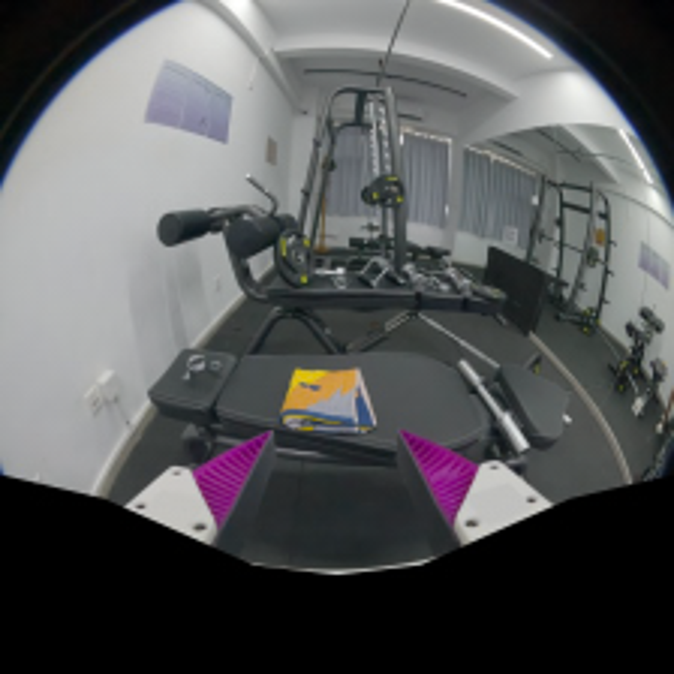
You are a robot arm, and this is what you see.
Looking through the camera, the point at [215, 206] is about 161 cm away.
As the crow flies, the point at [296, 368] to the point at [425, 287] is 77 cm.
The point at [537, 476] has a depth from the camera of 83 cm.
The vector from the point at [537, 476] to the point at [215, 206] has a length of 258 cm.
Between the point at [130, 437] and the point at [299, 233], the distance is 128 cm.
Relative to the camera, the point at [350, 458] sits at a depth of 56 cm.
